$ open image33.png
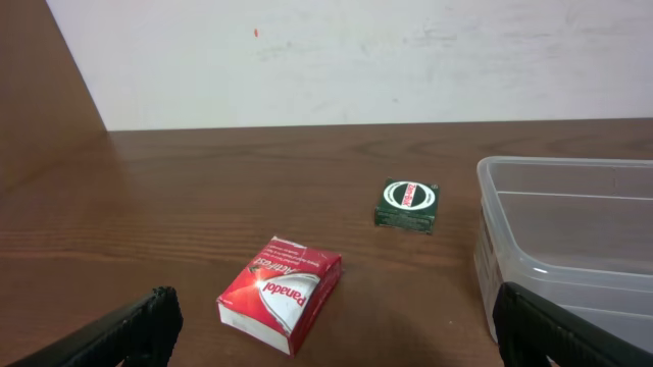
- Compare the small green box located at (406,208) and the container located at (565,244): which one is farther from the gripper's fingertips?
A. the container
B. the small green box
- A
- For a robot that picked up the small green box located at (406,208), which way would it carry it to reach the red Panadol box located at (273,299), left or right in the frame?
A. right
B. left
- B
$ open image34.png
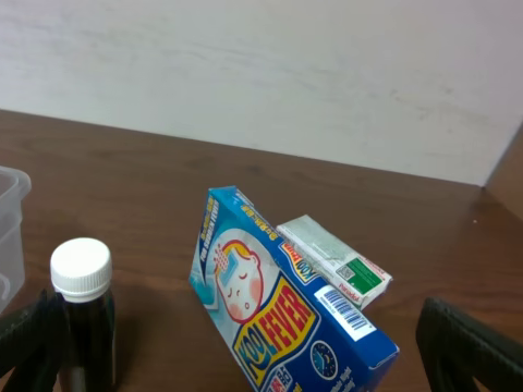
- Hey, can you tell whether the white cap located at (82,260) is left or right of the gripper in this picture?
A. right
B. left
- B
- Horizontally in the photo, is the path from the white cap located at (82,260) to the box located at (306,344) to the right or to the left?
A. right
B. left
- A
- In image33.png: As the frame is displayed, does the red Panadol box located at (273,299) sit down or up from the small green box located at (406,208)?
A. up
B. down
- B
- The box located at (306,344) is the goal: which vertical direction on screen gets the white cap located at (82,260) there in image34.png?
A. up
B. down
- B
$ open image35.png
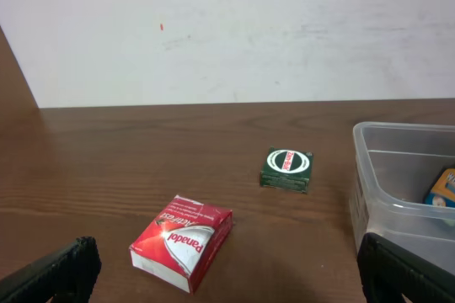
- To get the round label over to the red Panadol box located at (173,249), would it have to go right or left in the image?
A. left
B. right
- A
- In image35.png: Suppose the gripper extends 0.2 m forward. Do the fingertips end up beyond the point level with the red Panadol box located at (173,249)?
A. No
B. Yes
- B
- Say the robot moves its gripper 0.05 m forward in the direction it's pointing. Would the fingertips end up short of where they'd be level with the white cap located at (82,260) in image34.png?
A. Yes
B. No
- A
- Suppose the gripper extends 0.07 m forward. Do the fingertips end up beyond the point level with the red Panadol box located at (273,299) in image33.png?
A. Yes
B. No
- B
